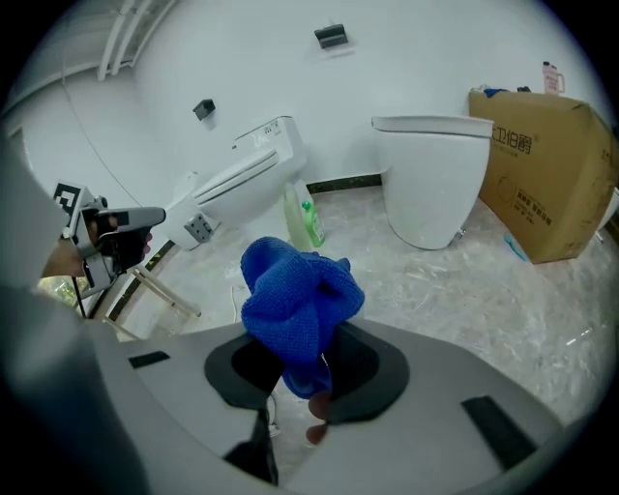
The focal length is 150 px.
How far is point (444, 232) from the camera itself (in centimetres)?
42.0

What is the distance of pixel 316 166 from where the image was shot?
106.4cm

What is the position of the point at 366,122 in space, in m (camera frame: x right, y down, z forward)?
(0.347, -0.806, 0.750)

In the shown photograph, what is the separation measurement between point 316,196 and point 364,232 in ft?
2.026

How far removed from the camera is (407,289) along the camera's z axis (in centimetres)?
43.6

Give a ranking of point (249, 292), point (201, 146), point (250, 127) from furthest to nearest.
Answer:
point (201, 146), point (250, 127), point (249, 292)

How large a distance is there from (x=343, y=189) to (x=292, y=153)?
558 mm

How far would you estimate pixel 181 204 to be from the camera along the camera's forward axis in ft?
3.108

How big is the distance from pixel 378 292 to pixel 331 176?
0.951 m

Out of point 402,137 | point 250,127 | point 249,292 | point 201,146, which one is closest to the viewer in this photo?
point 402,137

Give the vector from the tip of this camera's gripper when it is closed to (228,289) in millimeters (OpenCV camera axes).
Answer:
(-418, 166, 564)

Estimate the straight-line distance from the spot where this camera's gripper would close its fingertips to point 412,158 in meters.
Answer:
0.459

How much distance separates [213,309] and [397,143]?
3.222 feet

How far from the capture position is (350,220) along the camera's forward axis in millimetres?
802

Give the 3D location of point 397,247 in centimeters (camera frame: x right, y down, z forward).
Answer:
(36.5, 0.2, 57.5)

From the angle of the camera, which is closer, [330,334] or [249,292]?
[330,334]

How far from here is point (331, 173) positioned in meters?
1.072

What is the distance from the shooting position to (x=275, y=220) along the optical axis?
2.423 ft

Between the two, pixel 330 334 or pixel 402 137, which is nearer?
pixel 330 334

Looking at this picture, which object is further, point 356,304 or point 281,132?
point 281,132

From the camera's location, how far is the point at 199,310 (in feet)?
1.987

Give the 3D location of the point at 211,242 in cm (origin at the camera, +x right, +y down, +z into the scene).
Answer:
(-89.0, -3.8, 114.2)

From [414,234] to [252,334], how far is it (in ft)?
2.038

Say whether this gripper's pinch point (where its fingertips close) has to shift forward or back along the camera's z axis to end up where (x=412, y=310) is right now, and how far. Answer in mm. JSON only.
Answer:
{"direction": "forward", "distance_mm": 275}

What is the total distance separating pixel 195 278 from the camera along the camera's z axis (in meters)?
0.819

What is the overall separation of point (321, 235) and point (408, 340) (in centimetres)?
65.7

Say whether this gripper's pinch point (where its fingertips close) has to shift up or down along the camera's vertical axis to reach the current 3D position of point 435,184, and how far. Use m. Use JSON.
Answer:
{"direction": "up", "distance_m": 0.224}
